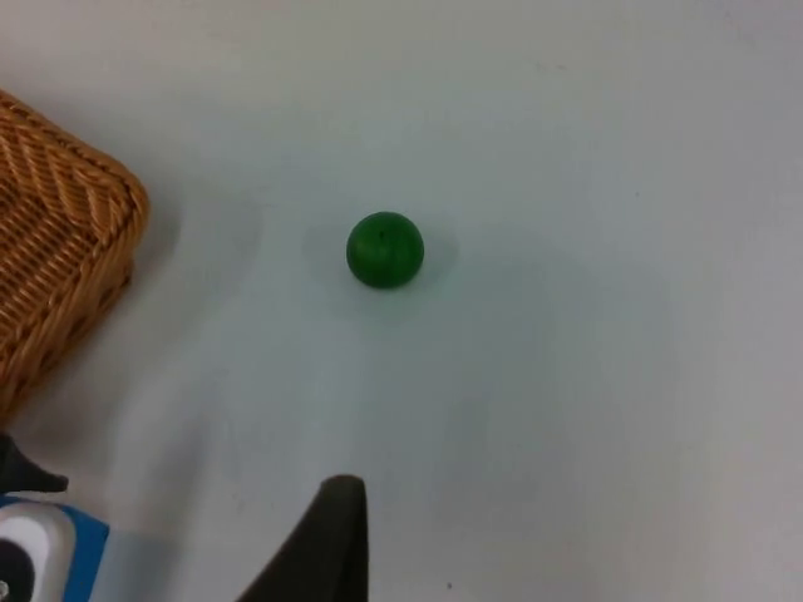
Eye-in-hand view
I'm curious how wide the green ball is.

43 millimetres

